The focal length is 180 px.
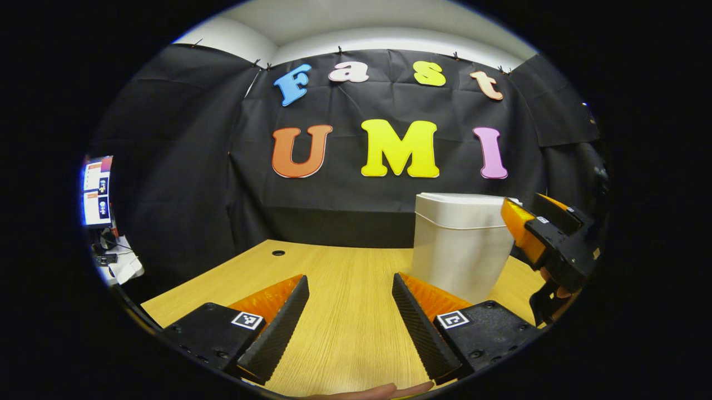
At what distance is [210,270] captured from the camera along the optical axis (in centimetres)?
37.1

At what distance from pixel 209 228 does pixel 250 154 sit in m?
0.437

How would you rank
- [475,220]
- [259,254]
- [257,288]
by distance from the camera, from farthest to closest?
[259,254]
[257,288]
[475,220]

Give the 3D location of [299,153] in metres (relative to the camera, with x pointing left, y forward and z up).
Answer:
(0.237, 0.733, 0.257)

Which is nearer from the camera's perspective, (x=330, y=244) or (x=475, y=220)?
(x=475, y=220)

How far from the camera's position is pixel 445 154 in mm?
668

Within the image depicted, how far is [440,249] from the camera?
0.257m

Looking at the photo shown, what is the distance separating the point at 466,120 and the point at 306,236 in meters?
0.981

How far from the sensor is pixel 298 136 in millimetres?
731

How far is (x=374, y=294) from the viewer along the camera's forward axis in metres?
0.373

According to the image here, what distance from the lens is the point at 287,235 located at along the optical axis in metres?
0.751

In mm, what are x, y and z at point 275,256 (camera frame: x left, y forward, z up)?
(280, 570, -212)

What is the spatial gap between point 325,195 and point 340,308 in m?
0.521

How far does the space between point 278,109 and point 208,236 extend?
2.537ft

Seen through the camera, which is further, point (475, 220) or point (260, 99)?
point (260, 99)

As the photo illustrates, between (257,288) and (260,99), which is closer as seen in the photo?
(257,288)

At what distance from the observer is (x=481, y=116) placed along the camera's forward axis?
0.616 meters

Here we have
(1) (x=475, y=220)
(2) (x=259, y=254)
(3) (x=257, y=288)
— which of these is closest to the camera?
(1) (x=475, y=220)

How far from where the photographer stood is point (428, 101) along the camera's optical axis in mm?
666

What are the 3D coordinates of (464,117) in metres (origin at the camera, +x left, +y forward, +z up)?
(-0.538, 0.642, 0.478)

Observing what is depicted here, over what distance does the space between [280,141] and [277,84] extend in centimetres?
43.3

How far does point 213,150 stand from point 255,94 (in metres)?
0.428

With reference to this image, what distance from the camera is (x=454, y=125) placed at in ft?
2.149
